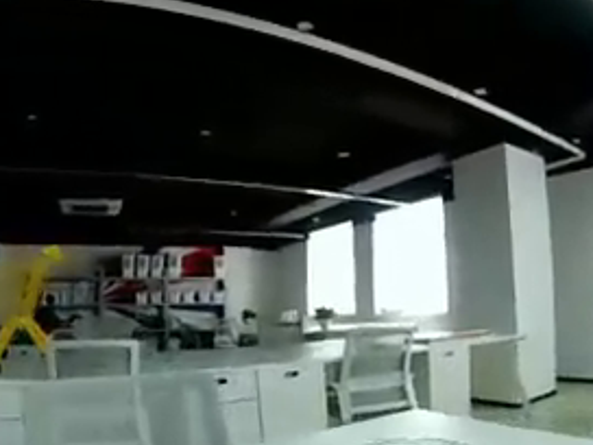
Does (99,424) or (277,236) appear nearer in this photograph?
(99,424)

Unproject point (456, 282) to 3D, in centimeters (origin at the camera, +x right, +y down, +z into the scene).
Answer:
(162.6, 60.1, 446.8)

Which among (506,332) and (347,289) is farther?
(347,289)

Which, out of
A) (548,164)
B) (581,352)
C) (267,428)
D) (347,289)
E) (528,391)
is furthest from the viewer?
(347,289)

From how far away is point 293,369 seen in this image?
234.4 centimetres

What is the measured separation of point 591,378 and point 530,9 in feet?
13.151

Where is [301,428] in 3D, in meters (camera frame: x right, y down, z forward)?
(-0.005, 1.080, 2.281)

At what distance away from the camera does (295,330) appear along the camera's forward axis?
168.43 inches

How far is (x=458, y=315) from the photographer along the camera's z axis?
439.0cm

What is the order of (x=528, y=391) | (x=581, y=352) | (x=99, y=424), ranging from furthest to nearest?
1. (x=581, y=352)
2. (x=528, y=391)
3. (x=99, y=424)

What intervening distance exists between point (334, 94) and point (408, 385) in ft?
7.566

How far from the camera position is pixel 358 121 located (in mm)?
4095

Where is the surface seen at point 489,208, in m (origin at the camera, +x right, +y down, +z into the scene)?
(1.860, -0.169, 4.216)

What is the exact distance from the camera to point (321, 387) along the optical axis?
2.389 meters

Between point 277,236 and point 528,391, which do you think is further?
point 277,236

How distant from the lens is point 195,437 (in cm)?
89.7

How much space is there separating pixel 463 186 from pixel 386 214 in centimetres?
140.0

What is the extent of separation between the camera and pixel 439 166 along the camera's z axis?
16.634 ft

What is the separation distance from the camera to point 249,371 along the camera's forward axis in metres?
2.235

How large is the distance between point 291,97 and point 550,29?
2.045 metres

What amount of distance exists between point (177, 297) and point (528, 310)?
13.676 ft

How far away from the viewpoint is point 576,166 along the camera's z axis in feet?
15.484

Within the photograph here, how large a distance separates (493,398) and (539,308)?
1.001 metres
